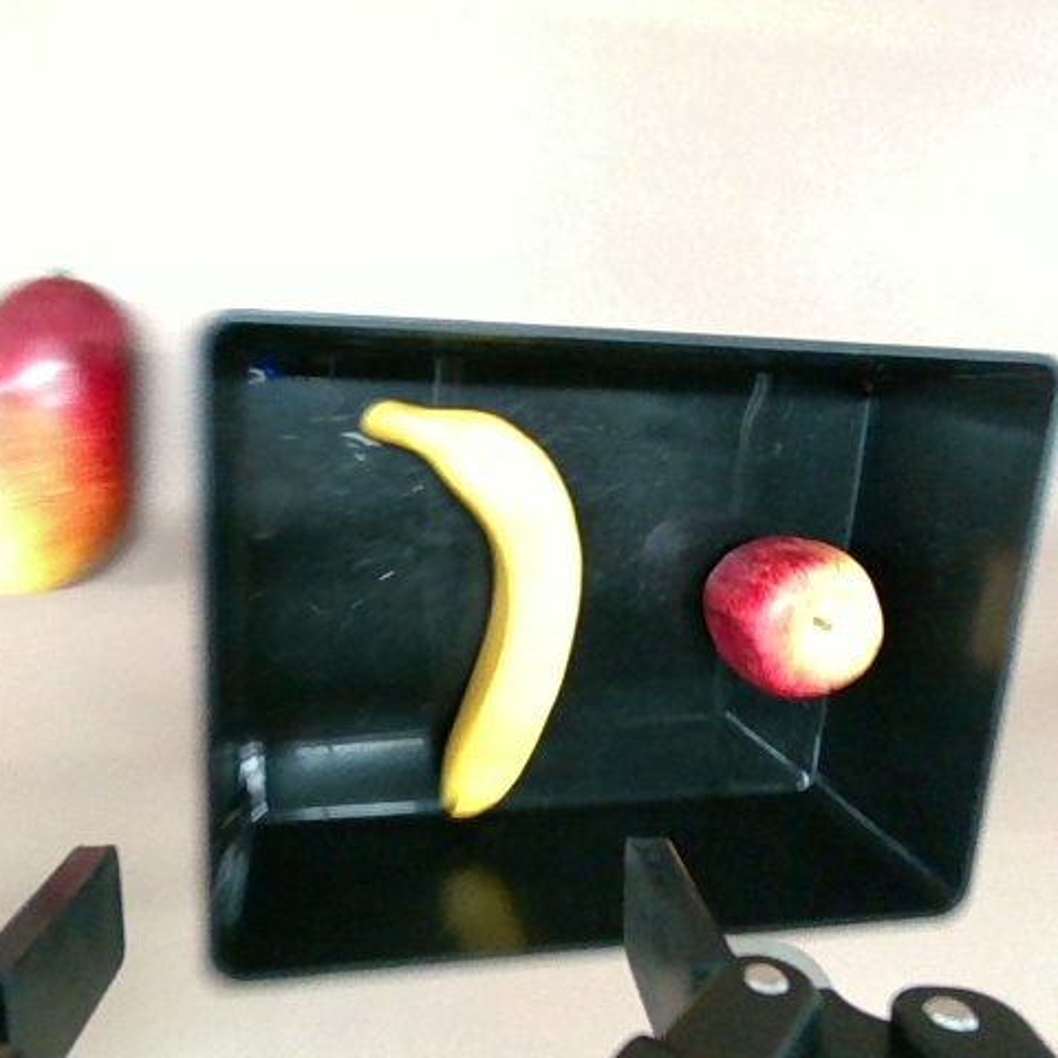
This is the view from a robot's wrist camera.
How wide is the apple seen at (794, 622) where the fingers would close on it in centimetres? Tell me briefly. Answer: The width of the apple seen at (794, 622) is 7.3 cm.
Work out how far the banana seen at (486, 461) is from the camera's viewpoint. Give it in centimetres. Use a full sentence. Answer: The distance between the lens and the banana seen at (486, 461) is 35.2 cm.
Could you check which is nearer to the camera, the box seen at (829, 810) or the apple seen at (794, 622)? Use a full sentence. Answer: From the camera's viewpoint, the closer of the box seen at (829, 810) and the apple seen at (794, 622) is the apple.
